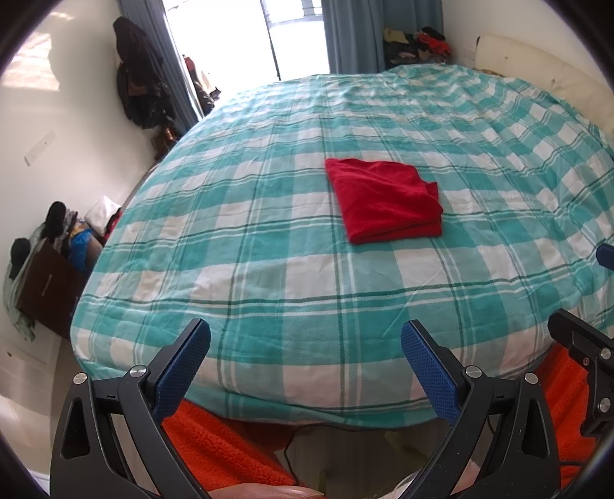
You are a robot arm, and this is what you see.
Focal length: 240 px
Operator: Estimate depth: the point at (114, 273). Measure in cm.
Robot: 46.5
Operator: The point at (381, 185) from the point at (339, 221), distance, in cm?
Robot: 11.3
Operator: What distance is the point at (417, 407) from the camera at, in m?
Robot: 0.266
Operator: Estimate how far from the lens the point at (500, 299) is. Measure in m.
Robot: 0.278
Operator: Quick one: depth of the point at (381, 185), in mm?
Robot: 438
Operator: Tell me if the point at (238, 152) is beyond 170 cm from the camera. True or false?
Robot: False.
